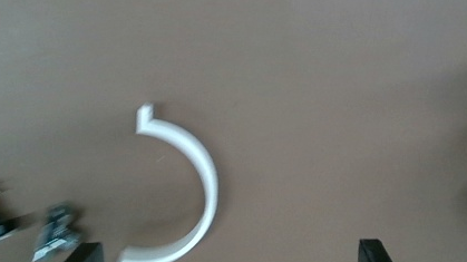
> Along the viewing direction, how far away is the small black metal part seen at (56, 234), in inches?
about 18.4 inches
